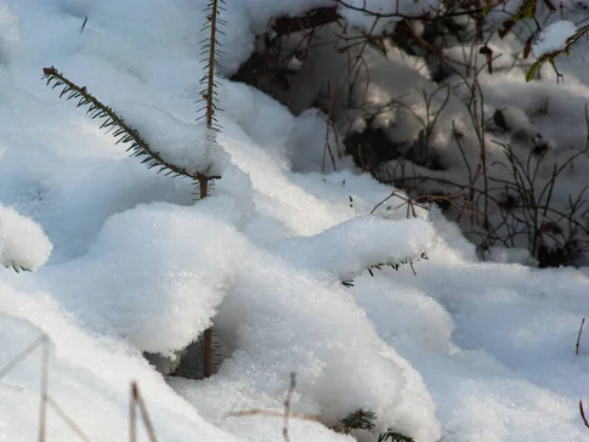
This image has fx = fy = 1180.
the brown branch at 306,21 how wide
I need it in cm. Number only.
2.1
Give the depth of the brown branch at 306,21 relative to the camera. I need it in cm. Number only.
164.5
